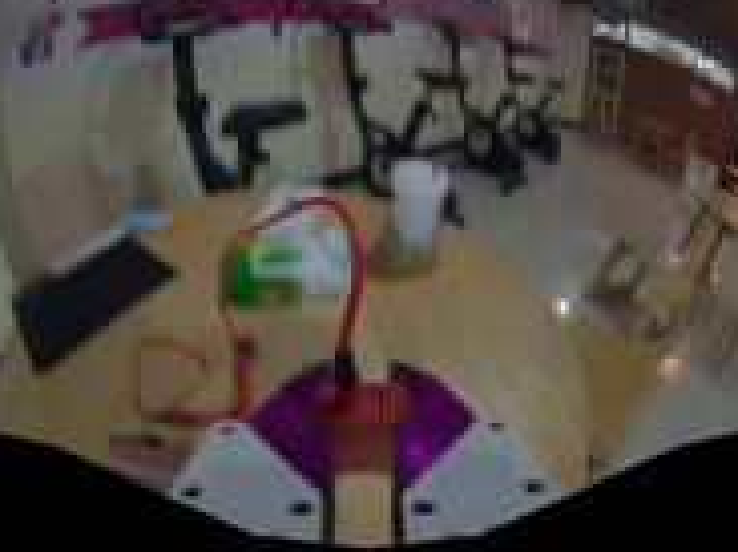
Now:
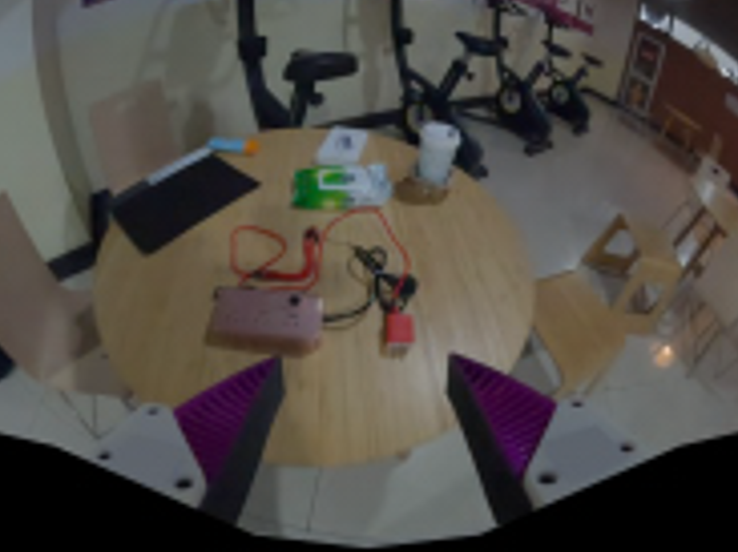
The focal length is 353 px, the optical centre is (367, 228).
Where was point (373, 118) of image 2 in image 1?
[334, 179]
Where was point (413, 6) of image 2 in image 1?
[365, 48]
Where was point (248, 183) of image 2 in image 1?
[163, 272]
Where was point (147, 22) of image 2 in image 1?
[84, 84]
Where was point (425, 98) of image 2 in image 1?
[388, 148]
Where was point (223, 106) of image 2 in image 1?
[171, 176]
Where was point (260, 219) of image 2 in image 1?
[174, 326]
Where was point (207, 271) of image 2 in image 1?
[105, 407]
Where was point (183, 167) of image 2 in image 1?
[91, 252]
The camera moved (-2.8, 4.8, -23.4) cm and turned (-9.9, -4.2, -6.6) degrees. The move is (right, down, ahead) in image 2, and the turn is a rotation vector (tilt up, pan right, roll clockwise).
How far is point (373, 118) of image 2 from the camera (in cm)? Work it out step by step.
In image 1: (334, 179)
Lens distortion: small
Without the rotation = (334, 179) rotated by (9.9, 4.2, 6.6) degrees = (369, 113)
Disparity in y = 113 - 118 = -5 px, too small to triangulate
Depth ≈ 286.7 cm
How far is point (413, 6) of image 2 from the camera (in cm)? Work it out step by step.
In image 1: (365, 48)
Lens distortion: too large to triangulate
Depth ≈ 242.9 cm
